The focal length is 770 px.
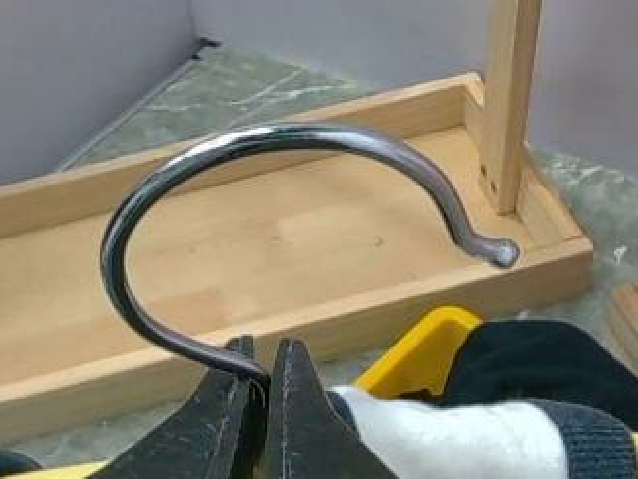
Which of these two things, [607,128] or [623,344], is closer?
[623,344]

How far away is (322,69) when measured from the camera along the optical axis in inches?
33.44

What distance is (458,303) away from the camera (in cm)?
57.1

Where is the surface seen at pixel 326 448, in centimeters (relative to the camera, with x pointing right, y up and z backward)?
(0.1, -2.5, -9.0)

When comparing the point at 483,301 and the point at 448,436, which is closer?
the point at 448,436

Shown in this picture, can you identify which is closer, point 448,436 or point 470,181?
point 448,436

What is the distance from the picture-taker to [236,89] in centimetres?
83.8

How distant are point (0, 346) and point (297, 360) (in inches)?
21.95

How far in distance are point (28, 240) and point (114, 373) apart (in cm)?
22.6

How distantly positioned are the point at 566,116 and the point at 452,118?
0.102 metres

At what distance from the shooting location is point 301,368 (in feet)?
0.404

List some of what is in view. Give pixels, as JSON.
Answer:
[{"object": "metal hook", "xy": [279, 136]}]

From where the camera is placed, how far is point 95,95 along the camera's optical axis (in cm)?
84.4

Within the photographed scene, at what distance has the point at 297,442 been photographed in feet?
0.299

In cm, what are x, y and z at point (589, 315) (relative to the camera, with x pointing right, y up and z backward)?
(20.6, -5.8, -59.1)

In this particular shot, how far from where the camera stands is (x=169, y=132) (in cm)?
80.1

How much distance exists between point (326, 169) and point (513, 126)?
0.633 ft

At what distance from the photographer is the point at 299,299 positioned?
622 mm
